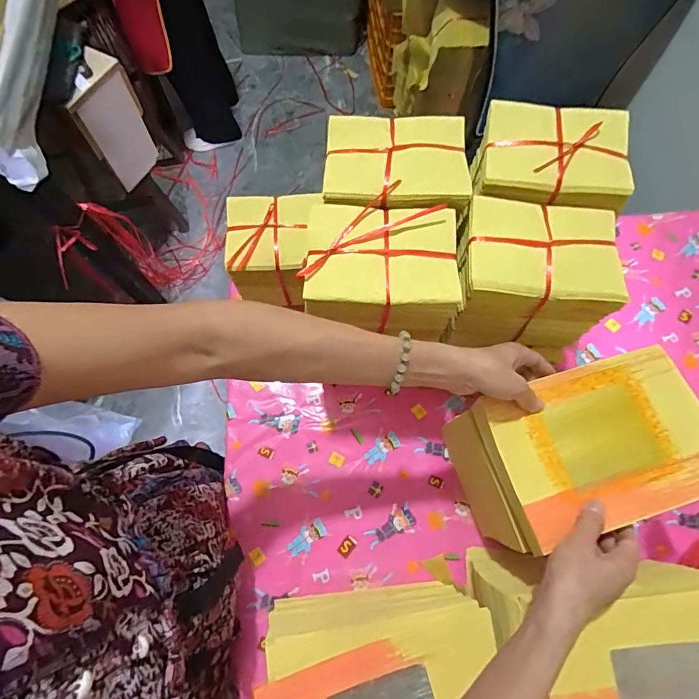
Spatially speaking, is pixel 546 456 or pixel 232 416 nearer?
pixel 546 456

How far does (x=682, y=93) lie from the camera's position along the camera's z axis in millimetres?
948

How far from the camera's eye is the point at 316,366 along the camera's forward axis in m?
0.37

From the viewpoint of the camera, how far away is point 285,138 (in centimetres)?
175.0

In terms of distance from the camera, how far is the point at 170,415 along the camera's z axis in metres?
1.44

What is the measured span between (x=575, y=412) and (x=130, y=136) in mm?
1306

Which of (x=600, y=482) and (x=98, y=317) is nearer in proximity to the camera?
(x=98, y=317)

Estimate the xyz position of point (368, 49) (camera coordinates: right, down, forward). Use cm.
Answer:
(8.1, -130.2, 184.0)

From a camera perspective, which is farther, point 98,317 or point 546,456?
point 546,456

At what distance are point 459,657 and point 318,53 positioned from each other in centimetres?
221.0

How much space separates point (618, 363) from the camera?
0.48 m

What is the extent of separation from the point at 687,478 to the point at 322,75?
199.6 cm

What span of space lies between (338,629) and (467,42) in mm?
1313

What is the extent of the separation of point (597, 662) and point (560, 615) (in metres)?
0.12

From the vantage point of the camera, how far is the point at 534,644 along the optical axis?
0.33 metres

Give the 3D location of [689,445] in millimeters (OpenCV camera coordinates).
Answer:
(359, 101, 447)

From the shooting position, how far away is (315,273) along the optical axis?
1.455ft

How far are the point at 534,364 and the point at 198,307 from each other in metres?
0.36

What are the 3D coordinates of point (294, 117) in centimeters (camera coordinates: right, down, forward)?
(-22.9, -97.7, 178.1)

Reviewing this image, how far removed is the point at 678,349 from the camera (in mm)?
702

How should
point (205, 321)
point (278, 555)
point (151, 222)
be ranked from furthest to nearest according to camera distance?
1. point (151, 222)
2. point (278, 555)
3. point (205, 321)

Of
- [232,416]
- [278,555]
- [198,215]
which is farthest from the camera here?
[198,215]

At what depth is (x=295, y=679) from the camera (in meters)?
0.43
